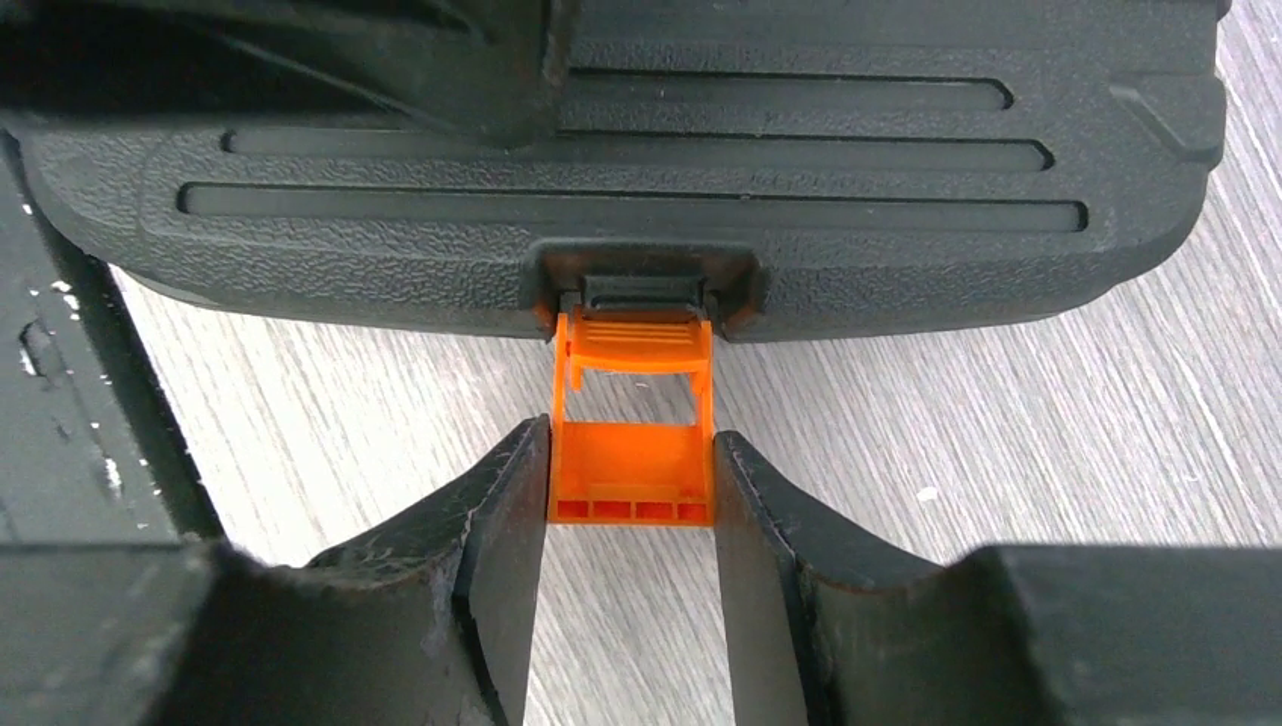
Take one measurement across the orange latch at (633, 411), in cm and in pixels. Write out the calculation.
Physical size ≈ 4.6 cm
Opposite edges: (630, 524), (636, 310)
Apparent size = √((636 - 630)² + (524 - 310)²) = 214 px
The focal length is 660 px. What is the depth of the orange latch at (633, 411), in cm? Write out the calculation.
Distance = focal length × physical size / apparent size = 660 × 4.6 / 214 = 14.2 cm
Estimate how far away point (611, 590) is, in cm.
19.0
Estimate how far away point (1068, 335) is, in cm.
19.8
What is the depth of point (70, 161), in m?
0.120
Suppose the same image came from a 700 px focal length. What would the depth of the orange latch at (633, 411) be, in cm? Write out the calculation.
Distance = focal length × physical size / apparent size = 700 × 4.6 / 214 = 15.0 cm
